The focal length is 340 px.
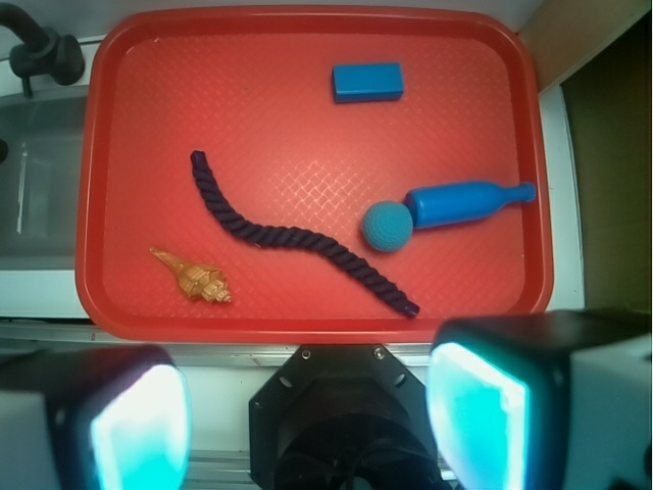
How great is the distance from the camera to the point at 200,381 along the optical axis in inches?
11.25

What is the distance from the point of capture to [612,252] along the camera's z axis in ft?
0.907

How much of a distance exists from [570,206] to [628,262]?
7.4 centimetres

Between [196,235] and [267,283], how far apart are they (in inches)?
2.94

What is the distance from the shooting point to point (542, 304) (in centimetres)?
27.8

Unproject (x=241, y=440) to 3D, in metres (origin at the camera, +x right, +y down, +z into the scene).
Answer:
(-0.059, 0.164, 0.283)

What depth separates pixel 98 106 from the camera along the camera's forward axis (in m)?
0.290

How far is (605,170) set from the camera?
0.912 feet

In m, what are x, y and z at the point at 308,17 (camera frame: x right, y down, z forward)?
(-0.001, -0.213, 0.298)

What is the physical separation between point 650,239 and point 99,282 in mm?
456

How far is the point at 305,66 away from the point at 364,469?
316 mm

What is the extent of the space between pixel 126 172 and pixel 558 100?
0.423 metres

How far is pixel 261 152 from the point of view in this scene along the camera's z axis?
29.7 cm

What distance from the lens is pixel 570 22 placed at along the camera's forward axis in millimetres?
242

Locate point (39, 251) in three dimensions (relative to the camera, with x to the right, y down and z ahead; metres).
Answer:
(-0.250, 0.002, 0.294)

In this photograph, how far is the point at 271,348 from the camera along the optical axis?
0.285 meters

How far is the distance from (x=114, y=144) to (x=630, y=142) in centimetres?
44.3

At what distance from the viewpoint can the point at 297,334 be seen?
27.3 cm
